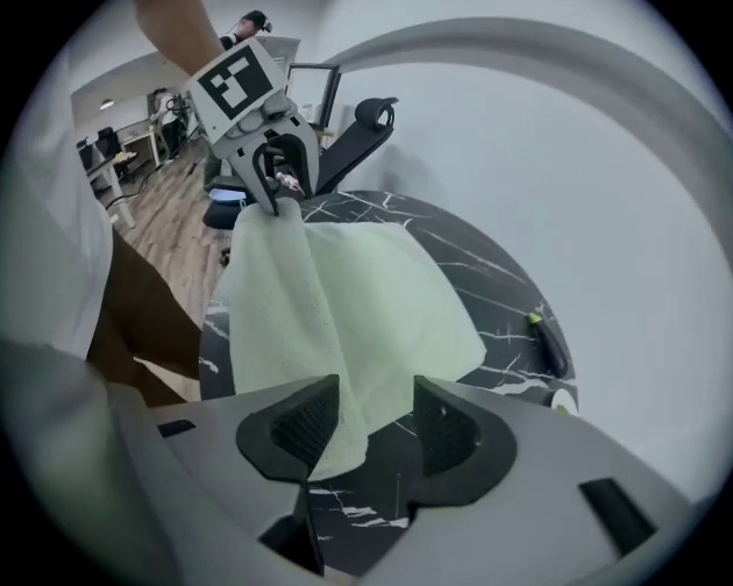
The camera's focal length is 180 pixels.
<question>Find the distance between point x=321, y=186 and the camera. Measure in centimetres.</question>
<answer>70.2 cm</answer>
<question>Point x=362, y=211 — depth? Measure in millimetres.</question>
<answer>368 mm</answer>
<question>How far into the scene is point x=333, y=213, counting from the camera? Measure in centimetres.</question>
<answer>33.3 cm</answer>
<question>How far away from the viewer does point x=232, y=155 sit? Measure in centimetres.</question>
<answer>13.3 cm</answer>
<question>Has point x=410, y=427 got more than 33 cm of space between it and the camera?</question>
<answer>no</answer>
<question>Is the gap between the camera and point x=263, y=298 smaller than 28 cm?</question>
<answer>yes</answer>
